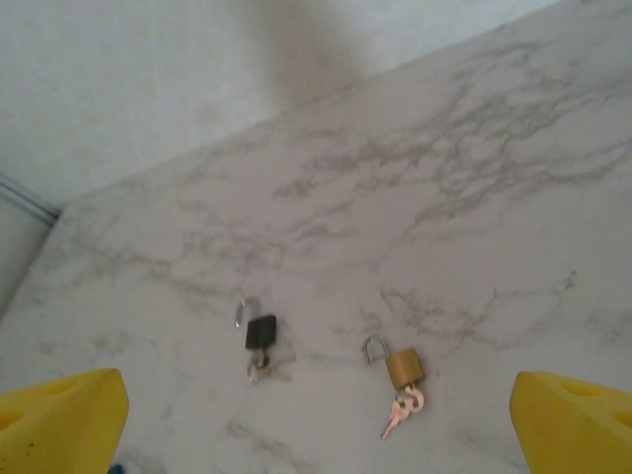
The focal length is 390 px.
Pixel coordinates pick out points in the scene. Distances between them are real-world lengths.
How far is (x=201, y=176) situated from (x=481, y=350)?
0.482 metres

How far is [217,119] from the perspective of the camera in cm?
61.7

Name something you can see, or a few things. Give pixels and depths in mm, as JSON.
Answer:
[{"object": "gold padlock", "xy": [404, 366], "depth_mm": 288}, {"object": "black padlock", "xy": [261, 331], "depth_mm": 370}]

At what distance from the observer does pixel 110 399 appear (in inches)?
3.46

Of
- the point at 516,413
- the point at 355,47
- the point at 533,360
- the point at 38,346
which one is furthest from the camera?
the point at 38,346

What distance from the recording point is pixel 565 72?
1.251 feet

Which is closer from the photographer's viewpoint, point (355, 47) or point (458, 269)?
point (458, 269)

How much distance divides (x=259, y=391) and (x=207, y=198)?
0.312 m

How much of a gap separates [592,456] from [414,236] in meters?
0.299

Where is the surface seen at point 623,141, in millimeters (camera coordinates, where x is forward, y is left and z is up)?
(314, -251, 81)

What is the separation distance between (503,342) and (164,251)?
44.4 cm

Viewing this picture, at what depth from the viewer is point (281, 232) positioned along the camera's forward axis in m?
0.450

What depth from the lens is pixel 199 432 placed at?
355 mm

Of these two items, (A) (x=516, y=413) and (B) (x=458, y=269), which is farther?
(B) (x=458, y=269)

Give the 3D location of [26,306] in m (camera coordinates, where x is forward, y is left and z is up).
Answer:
(0.655, 0.493, -0.113)

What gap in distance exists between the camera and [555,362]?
0.833 feet

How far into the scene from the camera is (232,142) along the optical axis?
623 mm

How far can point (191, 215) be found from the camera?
1.846ft
